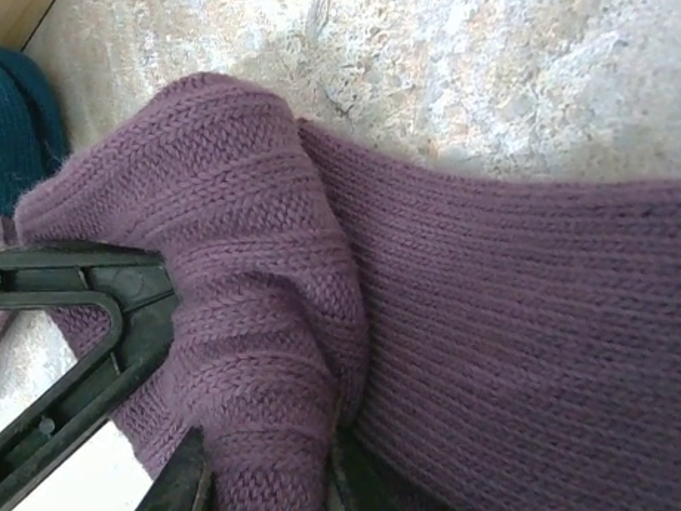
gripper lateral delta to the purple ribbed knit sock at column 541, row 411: 3.7 cm to the right
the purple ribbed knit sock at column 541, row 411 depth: 7.8 cm
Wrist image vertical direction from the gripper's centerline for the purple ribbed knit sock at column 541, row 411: Up
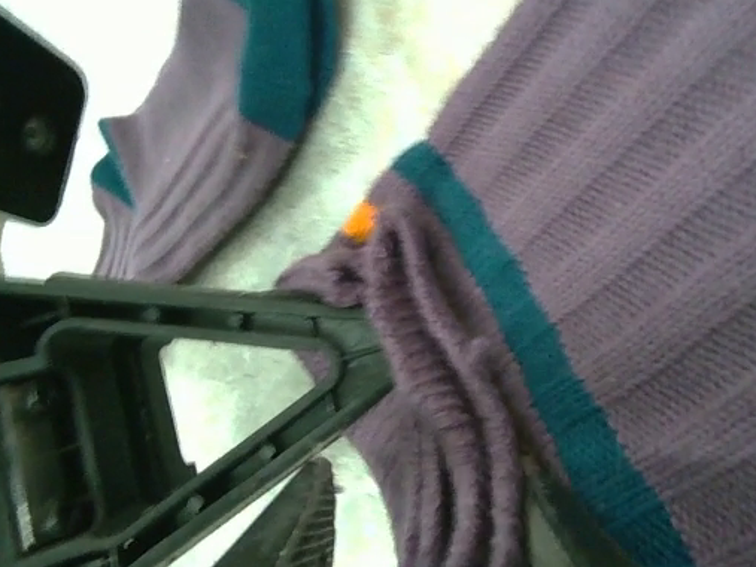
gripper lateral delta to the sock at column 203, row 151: 7.3 cm to the left
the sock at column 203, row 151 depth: 19.5 cm
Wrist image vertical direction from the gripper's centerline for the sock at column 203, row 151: Up
